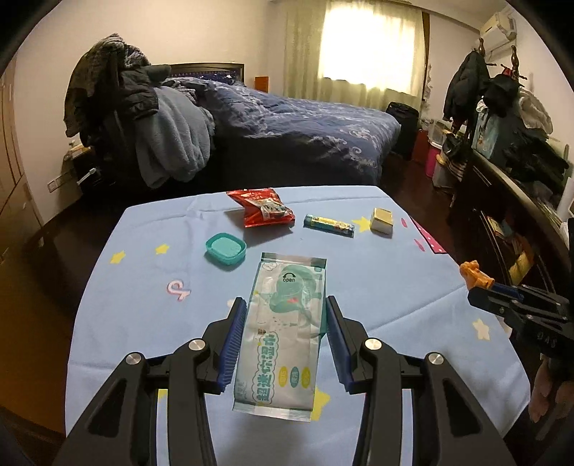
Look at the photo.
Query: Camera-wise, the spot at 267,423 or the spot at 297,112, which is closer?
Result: the spot at 267,423
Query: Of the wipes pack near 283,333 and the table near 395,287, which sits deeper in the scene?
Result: the table
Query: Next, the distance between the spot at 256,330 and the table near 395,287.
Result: roughly 21.4 cm
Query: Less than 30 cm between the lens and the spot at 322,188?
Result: no
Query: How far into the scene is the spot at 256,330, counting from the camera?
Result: roughly 10.8 cm
